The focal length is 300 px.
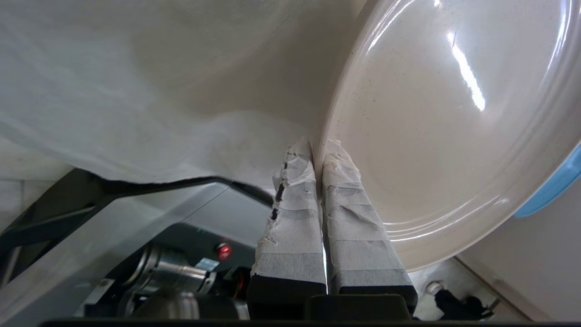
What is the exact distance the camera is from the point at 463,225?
209 mm

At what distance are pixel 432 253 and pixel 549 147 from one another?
106 mm

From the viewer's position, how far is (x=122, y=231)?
0.436m

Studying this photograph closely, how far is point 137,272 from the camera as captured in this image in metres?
0.551

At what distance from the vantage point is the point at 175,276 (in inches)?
23.43

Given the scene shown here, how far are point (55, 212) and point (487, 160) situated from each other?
0.549 metres

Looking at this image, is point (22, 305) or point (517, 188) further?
point (22, 305)

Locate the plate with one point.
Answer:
[431,114]

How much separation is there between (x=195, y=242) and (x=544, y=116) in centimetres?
49.3

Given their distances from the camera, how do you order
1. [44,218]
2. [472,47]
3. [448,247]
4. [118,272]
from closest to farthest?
[472,47] < [448,247] < [44,218] < [118,272]

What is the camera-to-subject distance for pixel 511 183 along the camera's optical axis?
208mm

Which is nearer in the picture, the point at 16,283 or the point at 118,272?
the point at 16,283

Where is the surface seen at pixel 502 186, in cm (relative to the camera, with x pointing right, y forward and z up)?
(15.1, 21.0, -1.4)

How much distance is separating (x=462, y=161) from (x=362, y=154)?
0.086 m

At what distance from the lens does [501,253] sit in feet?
1.418

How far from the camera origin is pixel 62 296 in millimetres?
443

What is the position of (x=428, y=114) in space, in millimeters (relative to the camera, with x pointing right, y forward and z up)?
(79, 169, 31)

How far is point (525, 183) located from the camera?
0.206 meters
